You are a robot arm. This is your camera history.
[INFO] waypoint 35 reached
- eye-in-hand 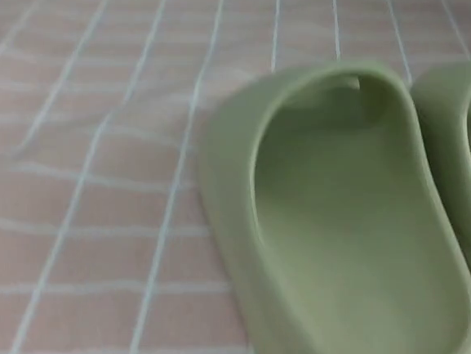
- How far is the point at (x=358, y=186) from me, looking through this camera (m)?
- It's about 0.366 m away.
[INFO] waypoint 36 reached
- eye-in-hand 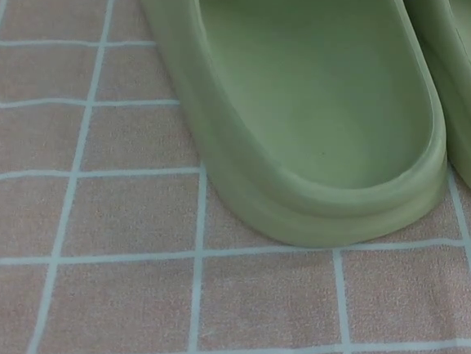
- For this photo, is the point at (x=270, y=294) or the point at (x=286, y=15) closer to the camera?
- The point at (x=270, y=294) is closer.
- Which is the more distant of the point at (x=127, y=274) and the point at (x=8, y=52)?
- I think the point at (x=8, y=52).
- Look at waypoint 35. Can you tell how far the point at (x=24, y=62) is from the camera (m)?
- About 0.551 m.
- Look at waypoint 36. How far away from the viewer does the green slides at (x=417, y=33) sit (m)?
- Its depth is about 0.291 m.
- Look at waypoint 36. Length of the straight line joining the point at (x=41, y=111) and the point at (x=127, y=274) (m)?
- Straight line: 0.094 m.
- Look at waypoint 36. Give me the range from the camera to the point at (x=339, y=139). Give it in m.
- It's 0.281 m away.
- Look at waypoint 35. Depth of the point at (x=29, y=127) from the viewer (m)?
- About 0.473 m from the camera.
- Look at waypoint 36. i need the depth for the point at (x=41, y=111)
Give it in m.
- It's roughly 0.315 m from the lens.
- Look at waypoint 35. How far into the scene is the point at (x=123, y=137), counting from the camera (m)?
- 0.439 m or so.
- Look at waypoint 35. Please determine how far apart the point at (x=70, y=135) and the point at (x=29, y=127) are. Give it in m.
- It's about 0.044 m.
